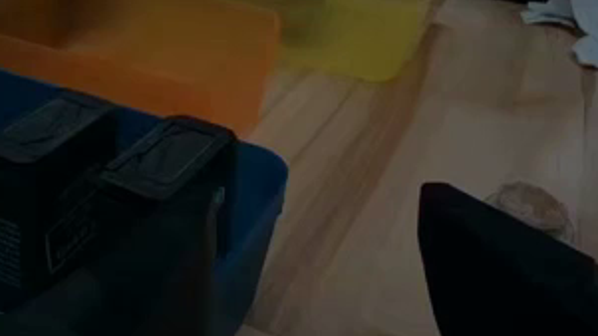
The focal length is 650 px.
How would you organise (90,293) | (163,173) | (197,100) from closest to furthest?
(90,293) → (163,173) → (197,100)

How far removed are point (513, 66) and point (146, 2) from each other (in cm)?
31.4

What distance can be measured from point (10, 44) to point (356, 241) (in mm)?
223

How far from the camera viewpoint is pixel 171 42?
465mm

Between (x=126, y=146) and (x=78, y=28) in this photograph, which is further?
(x=78, y=28)

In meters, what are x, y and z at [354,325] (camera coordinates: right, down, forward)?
(0.025, 0.071, 0.303)

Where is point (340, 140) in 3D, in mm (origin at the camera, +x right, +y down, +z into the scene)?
(27, -19, 431)

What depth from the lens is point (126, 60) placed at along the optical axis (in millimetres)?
484

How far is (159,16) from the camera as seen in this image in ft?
1.513

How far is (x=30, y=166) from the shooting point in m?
0.230

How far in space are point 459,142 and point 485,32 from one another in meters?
0.217

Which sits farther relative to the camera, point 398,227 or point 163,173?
point 398,227

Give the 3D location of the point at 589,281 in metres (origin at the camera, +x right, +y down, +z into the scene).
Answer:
(0.032, 0.012, 0.074)

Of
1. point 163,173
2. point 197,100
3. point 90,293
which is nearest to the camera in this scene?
point 90,293

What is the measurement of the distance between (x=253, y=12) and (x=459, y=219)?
1.162ft

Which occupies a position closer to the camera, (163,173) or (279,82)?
(163,173)

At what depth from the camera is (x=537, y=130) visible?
471 millimetres

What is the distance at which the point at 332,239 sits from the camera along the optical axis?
349 millimetres

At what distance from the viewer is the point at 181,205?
9.5 cm

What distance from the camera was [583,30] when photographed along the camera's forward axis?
622mm

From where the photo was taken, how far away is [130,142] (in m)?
0.298

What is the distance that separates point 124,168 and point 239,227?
0.211 ft

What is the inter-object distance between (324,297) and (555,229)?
108 millimetres
